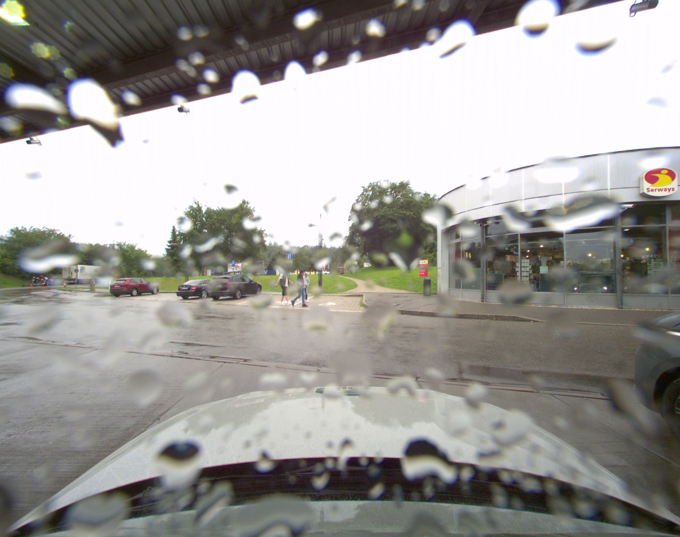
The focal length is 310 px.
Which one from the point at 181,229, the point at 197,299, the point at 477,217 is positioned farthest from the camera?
the point at 181,229

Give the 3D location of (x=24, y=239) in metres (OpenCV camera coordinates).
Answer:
(-55.71, -5.11, 53.84)

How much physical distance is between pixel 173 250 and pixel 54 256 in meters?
32.5

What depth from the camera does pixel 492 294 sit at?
1364 cm

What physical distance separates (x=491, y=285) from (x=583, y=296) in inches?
134

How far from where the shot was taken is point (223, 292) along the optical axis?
64.6 ft

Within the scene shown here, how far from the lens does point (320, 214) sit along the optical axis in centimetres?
2338

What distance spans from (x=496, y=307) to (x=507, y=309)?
31.9 inches

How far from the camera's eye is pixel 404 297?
638 inches

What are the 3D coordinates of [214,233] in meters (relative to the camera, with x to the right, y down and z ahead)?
(-20.90, -5.71, 51.09)

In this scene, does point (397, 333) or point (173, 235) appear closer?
point (397, 333)

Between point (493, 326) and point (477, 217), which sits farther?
point (477, 217)

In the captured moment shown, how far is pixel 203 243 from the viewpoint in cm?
5817

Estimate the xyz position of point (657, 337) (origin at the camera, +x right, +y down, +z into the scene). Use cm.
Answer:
(285, 61, 281)

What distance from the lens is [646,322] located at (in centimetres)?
299

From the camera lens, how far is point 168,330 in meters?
8.60

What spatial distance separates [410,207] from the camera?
43757 millimetres

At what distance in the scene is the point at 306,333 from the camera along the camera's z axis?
25.8 feet

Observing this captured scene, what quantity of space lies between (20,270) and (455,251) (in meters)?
71.5

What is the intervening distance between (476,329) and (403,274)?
74.2 ft

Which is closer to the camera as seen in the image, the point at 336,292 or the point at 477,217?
the point at 477,217

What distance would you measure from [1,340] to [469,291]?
16.2 m

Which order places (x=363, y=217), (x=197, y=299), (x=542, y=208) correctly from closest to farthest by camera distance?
1. (x=542, y=208)
2. (x=197, y=299)
3. (x=363, y=217)
